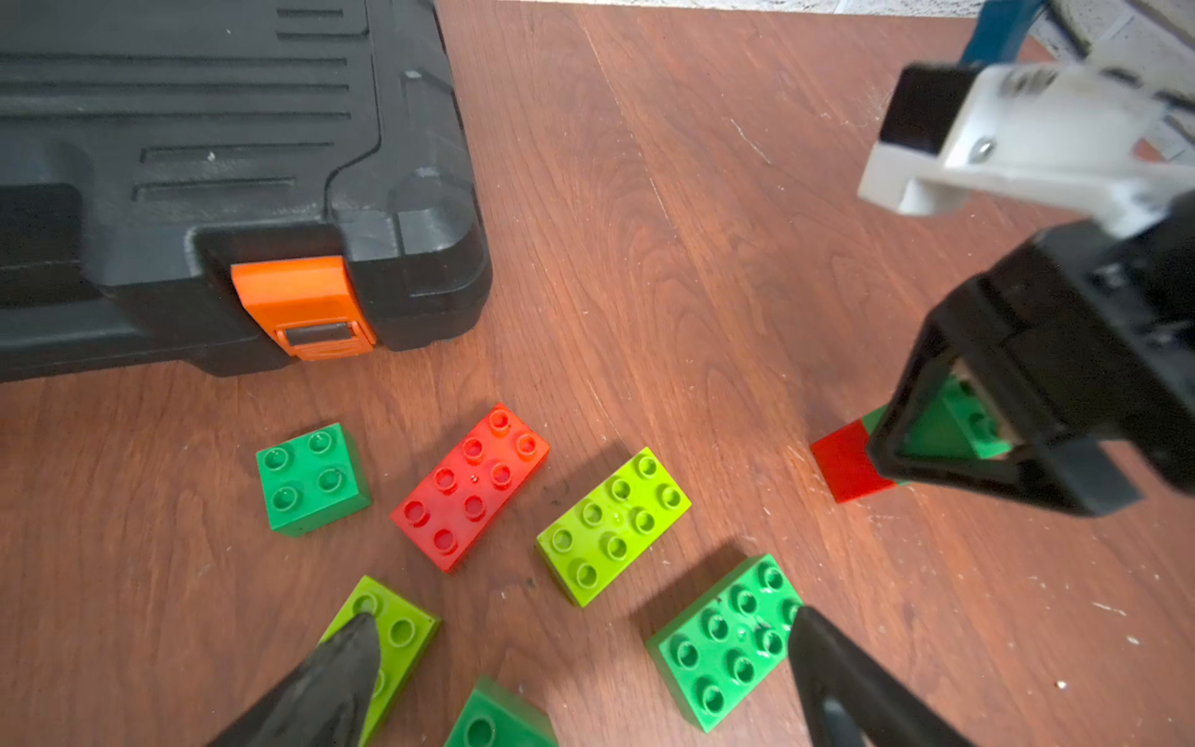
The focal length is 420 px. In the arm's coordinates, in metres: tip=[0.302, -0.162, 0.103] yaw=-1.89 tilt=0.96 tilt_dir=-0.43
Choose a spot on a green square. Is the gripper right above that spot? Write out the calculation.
Green square: at (312, 477)
Spot straight below the gripper: (556, 621)
Offset right in the image: about -0.102 m
Offset up in the image: about 0.048 m
Image right, in the arm's axes = (cos(yaw), sin(yaw)) = (cos(-1.89), sin(-1.89)) = (-0.314, -0.949)
Image up, in the arm's axes = (-sin(yaw), cos(yaw)) = (0.949, -0.314)
Move = offset right * image right + offset up * image up = -0.102 * (-0.314, -0.949) + 0.048 * (0.949, -0.314) = (0.078, 0.082) m
New position = tip + move = (0.302, -0.162) + (0.078, 0.082) = (0.380, -0.080) m
Distance to move = sqrt(0.078^2 + 0.082^2) = 0.113 m
Lined up (within 0.02 m)? 0.113 >= 0.02, so no
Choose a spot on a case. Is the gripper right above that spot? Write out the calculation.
Case: at (194, 163)
Spot straight below the gripper: (556, 621)
Offset right in the image: about -0.140 m
Offset up in the image: about 0.136 m
Image right, in the arm's axes = (cos(yaw), sin(yaw)) = (cos(-1.89), sin(-1.89)) = (-0.314, -0.949)
Image up, in the arm's axes = (-sin(yaw), cos(yaw)) = (0.949, -0.314)
Move = offset right * image right + offset up * image up = -0.140 * (-0.314, -0.949) + 0.136 * (0.949, -0.314) = (0.173, 0.090) m
New position = tip + move = (0.302, -0.162) + (0.173, 0.090) = (0.475, -0.072) m
Distance to move = sqrt(0.173^2 + 0.090^2) = 0.195 m
Lined up (within 0.02 m)? 0.195 >= 0.02, so no
